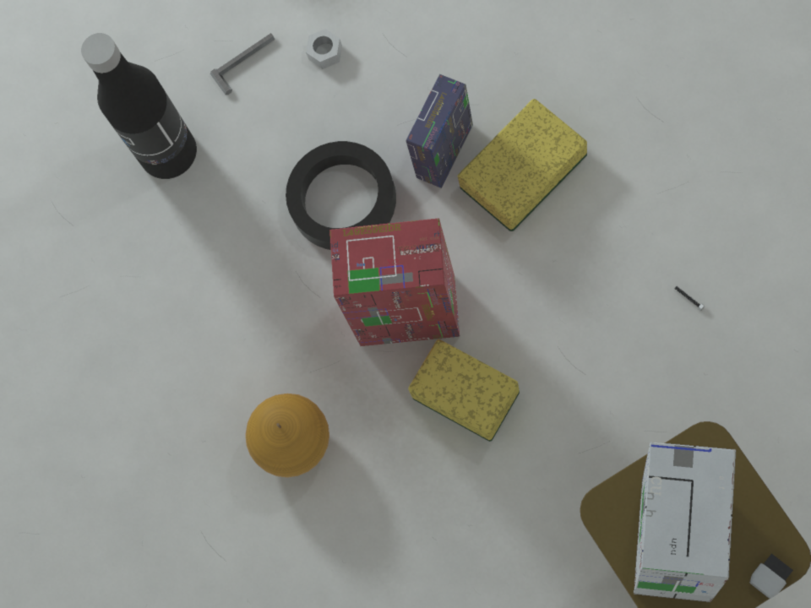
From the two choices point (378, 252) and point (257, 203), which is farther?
point (257, 203)

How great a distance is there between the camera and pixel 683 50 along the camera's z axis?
1498 mm

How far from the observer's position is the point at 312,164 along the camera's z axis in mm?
1481

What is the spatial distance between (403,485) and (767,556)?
346 mm

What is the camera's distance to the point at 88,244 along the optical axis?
151.0 cm

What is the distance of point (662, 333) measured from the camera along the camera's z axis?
141.7 cm

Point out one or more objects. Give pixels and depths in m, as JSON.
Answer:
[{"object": "nut", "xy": [322, 40], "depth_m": 1.537}, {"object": "sponge", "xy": [464, 389], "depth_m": 1.383}]

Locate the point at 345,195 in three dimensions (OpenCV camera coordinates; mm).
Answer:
(-59, -107, 1494)

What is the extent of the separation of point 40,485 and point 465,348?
0.42 meters

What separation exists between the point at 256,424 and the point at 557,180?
37.4 centimetres

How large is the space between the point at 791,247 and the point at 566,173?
22.4 cm

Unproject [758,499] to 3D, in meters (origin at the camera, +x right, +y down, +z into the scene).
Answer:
(0.290, 0.161, 1.241)

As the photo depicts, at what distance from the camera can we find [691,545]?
1.08 meters

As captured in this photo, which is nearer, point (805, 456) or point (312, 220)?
point (805, 456)

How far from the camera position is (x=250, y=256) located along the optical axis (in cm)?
148.6

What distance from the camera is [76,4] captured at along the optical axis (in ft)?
5.22

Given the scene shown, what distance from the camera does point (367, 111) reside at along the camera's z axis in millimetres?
1517

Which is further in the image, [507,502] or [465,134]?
[465,134]
